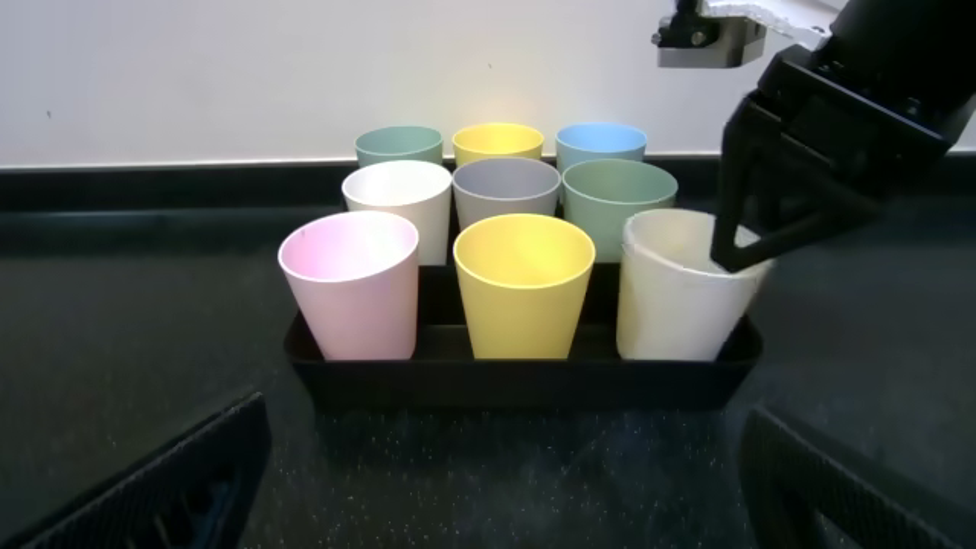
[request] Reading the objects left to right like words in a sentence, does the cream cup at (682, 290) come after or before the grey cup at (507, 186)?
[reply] After
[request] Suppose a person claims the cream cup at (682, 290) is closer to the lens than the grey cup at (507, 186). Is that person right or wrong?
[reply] Right
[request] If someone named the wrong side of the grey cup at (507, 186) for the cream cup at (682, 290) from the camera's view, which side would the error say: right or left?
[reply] Left
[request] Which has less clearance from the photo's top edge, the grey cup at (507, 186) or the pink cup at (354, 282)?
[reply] The grey cup
